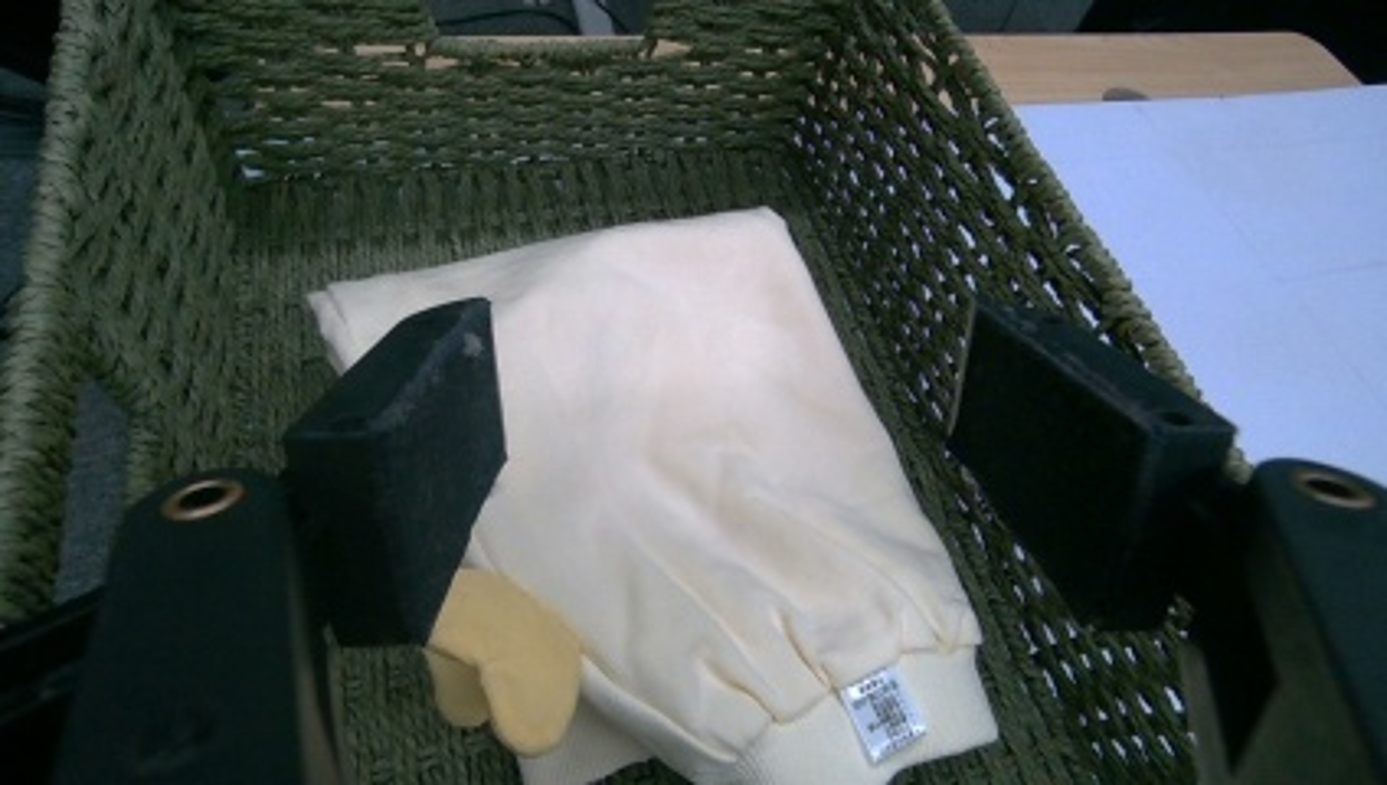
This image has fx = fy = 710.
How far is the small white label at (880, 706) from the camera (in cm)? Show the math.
Real size: about 2.0 cm
Edge pixels: (868, 678), (899, 746)
Size in the image = sqrt((899 - 868)^2 + (746 - 678)^2) = 75 px
Distance = focal length * real size / size in the image = 710 * 2.0 / 75 = 18.9 cm
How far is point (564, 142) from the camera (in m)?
0.32
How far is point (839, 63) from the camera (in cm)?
30.2
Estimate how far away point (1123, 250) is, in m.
0.38
